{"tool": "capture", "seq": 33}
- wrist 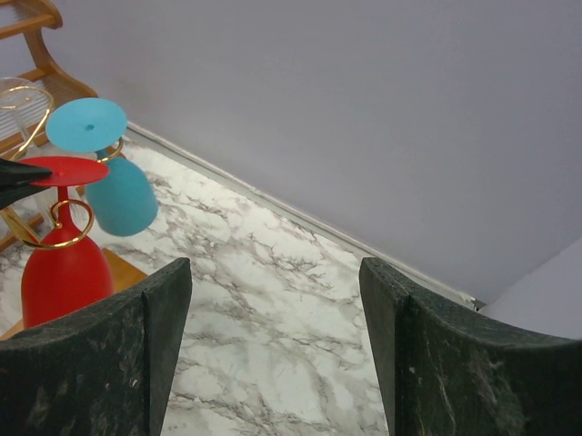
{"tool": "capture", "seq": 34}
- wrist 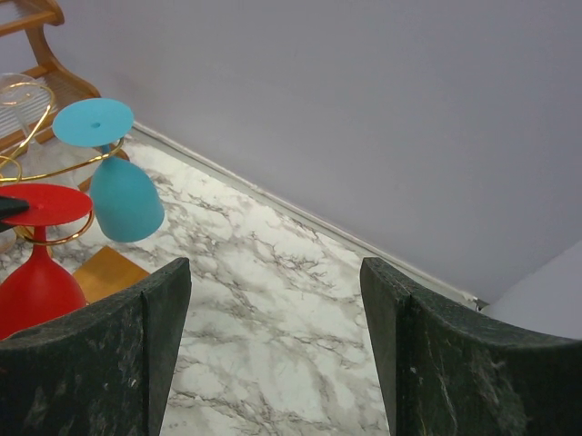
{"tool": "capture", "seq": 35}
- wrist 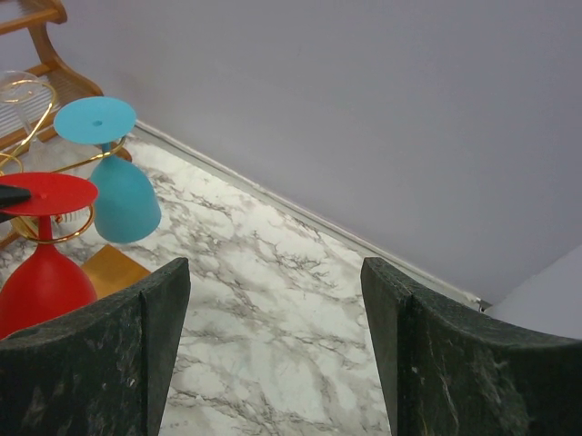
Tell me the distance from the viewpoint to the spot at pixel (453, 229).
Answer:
About 26.1 inches from the camera.
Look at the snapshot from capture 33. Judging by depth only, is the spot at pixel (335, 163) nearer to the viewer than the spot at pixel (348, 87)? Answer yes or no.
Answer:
no
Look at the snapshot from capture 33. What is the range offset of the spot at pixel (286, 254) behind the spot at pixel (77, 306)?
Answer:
My estimate is 15.6 inches.
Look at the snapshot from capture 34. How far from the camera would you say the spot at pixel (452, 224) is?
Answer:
Approximately 25.9 inches.
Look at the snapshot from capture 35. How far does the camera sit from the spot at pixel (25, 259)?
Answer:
Approximately 24.0 inches.
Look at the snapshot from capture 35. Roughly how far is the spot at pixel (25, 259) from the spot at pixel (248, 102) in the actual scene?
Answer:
It's about 19.0 inches.
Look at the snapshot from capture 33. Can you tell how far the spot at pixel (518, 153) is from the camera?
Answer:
Roughly 20.5 inches from the viewpoint.
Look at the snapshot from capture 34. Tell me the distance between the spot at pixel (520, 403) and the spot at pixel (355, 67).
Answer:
Roughly 21.9 inches.
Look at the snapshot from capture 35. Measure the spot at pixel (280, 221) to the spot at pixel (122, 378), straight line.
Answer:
The distance is about 26.8 inches.
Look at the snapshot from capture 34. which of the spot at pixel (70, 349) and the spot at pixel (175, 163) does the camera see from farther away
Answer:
The spot at pixel (175, 163) is the farther one.
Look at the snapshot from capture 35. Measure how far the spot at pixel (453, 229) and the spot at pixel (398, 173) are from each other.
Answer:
Approximately 6.0 inches.
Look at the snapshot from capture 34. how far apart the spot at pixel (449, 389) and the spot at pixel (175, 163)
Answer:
Roughly 32.2 inches.
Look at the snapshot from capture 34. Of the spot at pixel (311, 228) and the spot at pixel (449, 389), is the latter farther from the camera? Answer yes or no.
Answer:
no
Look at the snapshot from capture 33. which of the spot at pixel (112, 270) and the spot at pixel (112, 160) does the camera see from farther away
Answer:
Probably the spot at pixel (112, 270).
